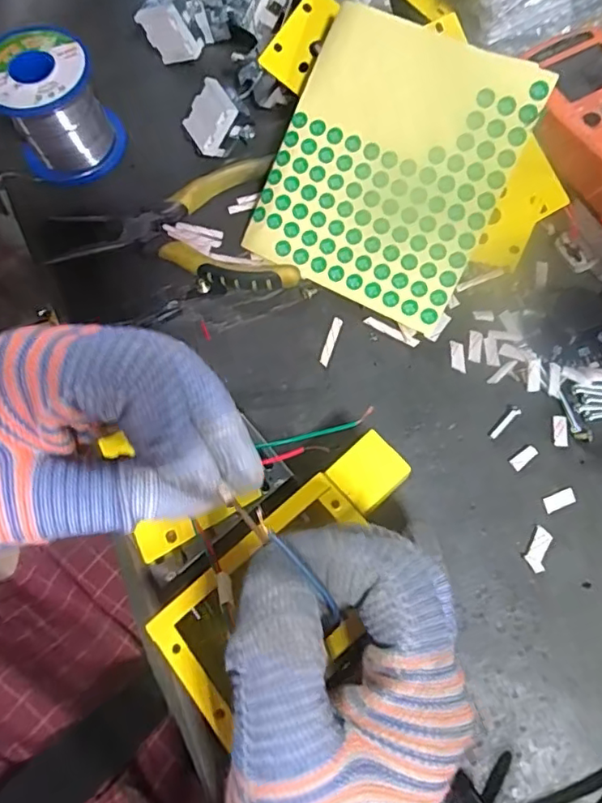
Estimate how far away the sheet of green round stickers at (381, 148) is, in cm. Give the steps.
Endpoints: (453, 37), (335, 294)
Real size ≈ 16.3 cm
Apparent size = √((453 - 335)² + (294 - 37)²) = 283 px
Focal length ≈ 550 px
Distance from the camera = focal length · real size / apparent size = 550 · 16.3 / 283 = 31.7 cm
